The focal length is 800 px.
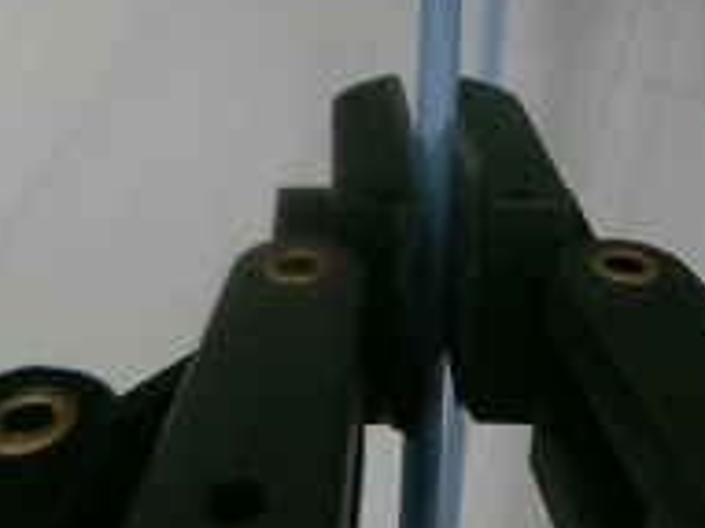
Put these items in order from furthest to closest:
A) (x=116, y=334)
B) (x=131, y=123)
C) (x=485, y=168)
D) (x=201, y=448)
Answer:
(x=131, y=123), (x=116, y=334), (x=485, y=168), (x=201, y=448)

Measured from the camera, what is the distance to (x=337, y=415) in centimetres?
6.3

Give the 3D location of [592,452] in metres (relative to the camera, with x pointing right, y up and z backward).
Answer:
(0.023, -0.018, -0.078)

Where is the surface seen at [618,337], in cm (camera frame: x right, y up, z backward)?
(2.3, -0.6, -7.0)

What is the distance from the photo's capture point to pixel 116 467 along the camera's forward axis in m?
0.065

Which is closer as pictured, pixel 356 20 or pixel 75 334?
pixel 75 334

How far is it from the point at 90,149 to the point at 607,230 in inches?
7.32

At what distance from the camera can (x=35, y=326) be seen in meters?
0.263

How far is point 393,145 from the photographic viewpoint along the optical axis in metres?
0.100

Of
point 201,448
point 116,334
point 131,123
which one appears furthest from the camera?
point 131,123

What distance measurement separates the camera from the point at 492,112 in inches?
4.20

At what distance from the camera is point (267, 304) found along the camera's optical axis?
0.075m

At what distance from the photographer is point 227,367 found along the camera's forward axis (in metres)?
0.068

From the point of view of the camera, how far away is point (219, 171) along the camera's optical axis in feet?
0.938

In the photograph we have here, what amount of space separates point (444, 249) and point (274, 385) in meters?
0.037

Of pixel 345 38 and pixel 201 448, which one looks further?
pixel 345 38

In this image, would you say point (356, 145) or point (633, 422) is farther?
point (356, 145)

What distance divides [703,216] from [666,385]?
23.0 cm

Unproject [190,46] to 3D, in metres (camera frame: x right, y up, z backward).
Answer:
(-0.064, 0.085, -0.310)

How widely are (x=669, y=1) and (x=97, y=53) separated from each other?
227 millimetres

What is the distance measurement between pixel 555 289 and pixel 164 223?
216 millimetres

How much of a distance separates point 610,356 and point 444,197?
1.42 inches

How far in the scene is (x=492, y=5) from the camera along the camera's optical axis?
31.3cm
